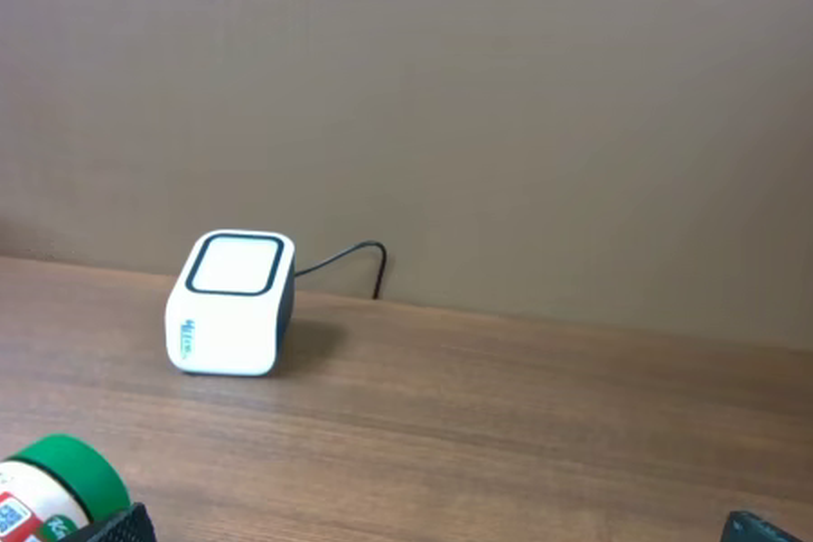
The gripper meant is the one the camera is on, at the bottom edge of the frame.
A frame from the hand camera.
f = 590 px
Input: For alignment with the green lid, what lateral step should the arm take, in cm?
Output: left: 18
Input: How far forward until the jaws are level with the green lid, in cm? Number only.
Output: 16
